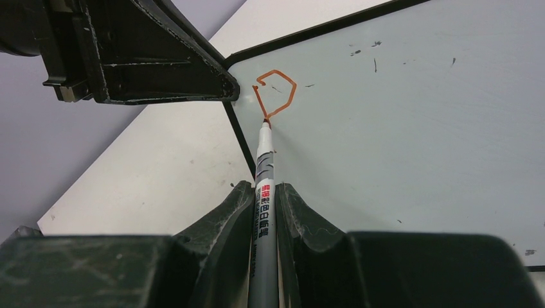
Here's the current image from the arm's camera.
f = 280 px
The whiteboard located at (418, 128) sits 7 inches from the camera.
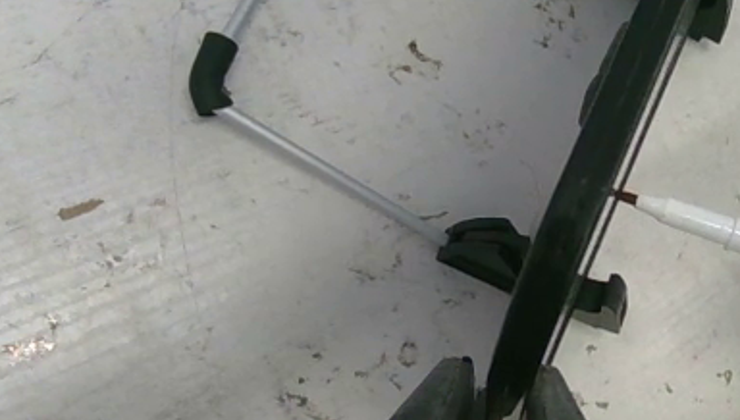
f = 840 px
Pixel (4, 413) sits 10 inches from the camera.
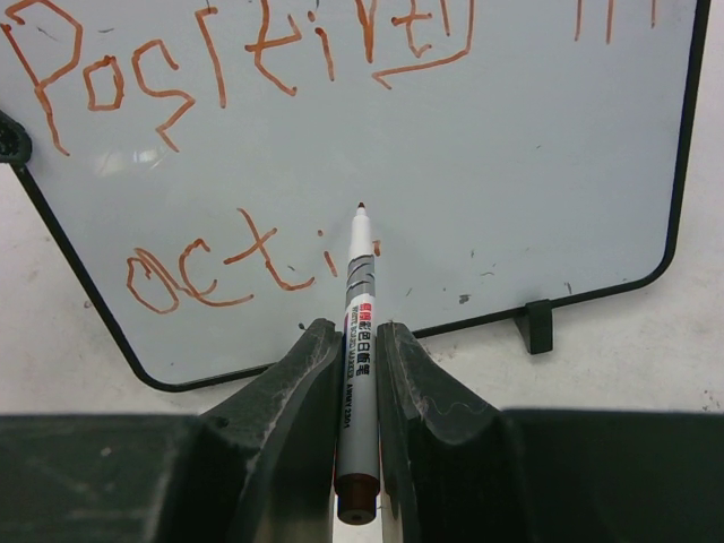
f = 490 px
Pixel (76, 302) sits 14 inches from the camera.
